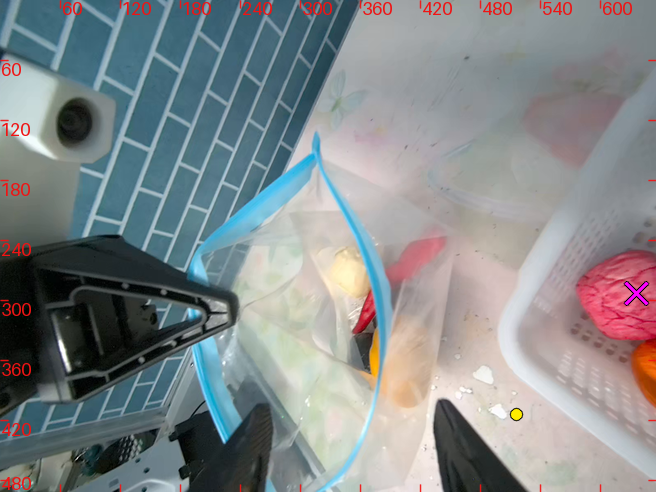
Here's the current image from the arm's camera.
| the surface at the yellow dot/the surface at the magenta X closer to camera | The surface at the magenta X. |
